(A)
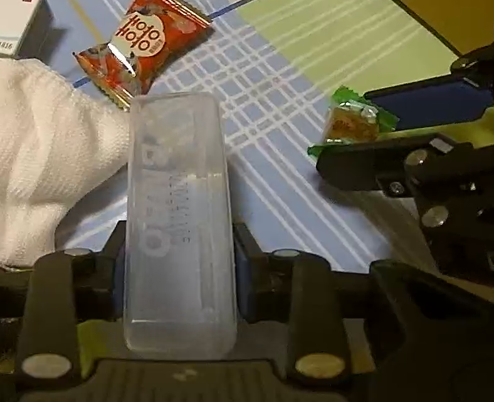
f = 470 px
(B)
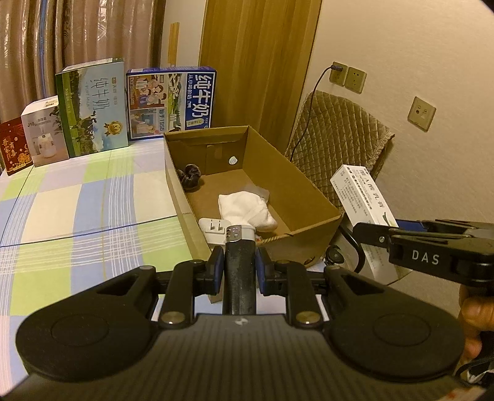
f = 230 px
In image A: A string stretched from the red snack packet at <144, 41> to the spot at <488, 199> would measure 17.0 cm.
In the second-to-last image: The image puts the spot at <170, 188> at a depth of 13.6 cm.
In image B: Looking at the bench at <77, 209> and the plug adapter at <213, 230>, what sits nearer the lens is the plug adapter.
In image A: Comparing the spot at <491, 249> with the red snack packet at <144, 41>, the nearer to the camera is the spot at <491, 249>.
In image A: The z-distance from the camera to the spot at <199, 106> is 15.3 cm.
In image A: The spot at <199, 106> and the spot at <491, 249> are 10.1 cm apart.
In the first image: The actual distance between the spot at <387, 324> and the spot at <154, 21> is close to 18.5 cm.
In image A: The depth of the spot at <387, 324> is 8.5 cm.
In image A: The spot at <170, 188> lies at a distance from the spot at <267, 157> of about 7.7 cm.
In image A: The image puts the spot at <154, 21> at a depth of 21.4 cm.
